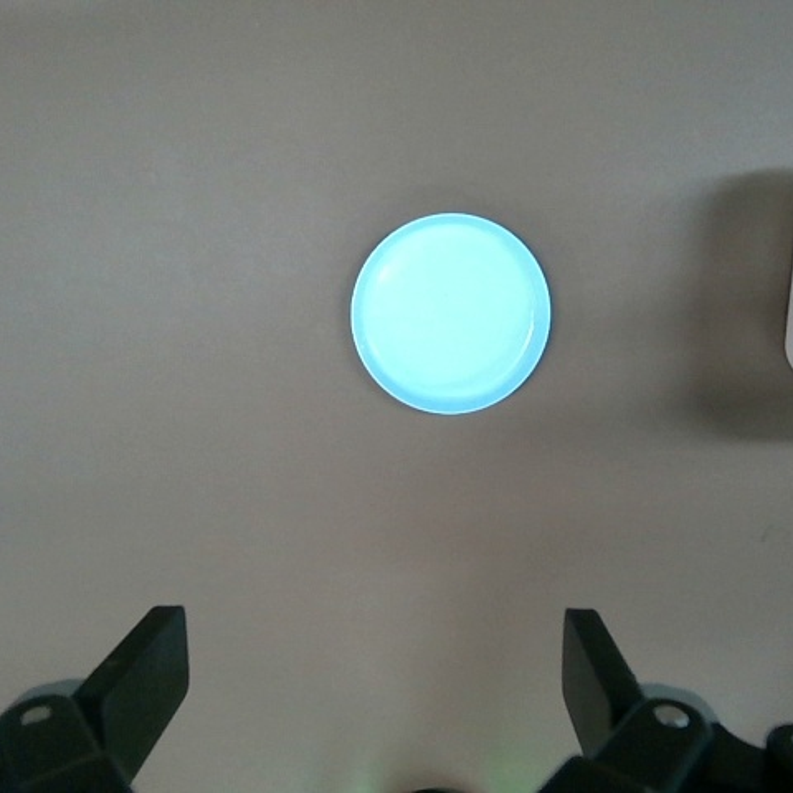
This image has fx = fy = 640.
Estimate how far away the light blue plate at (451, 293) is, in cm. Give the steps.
Actual size: about 18.6 cm
Edge pixels: (450, 213), (450, 413)
Size in pixels = 413 - 213 = 200 px
Depth = focal length * actual size / size in pixels = 640 * 18.6 / 200 = 59.5 cm
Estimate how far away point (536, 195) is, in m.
0.593
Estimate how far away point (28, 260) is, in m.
0.612
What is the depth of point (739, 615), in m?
0.669
